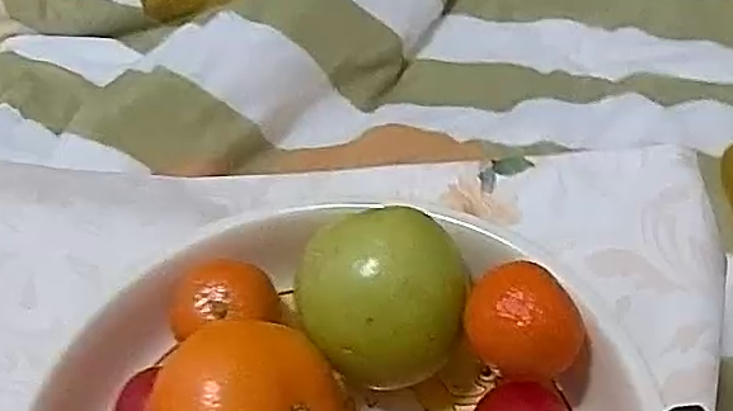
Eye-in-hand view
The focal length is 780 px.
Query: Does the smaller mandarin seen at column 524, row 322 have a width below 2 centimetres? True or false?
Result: false
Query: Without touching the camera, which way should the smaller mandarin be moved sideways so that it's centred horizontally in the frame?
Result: left
